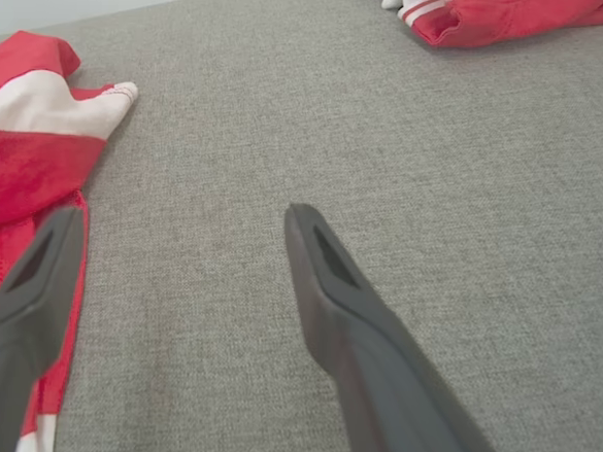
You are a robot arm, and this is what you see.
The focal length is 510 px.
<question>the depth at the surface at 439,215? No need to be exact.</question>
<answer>~20 centimeters</answer>
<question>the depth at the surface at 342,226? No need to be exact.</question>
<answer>~19 centimeters</answer>
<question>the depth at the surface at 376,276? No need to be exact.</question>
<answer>~18 centimeters</answer>
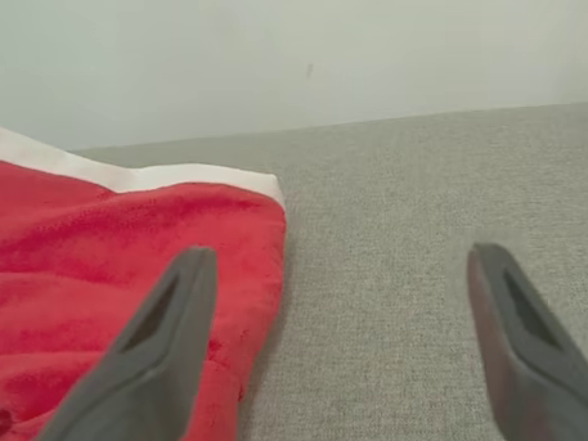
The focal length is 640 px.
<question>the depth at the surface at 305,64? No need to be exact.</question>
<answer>~63 centimeters</answer>
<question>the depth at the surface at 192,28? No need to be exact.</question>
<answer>~63 centimeters</answer>
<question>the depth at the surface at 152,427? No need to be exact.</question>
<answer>~8 centimeters</answer>
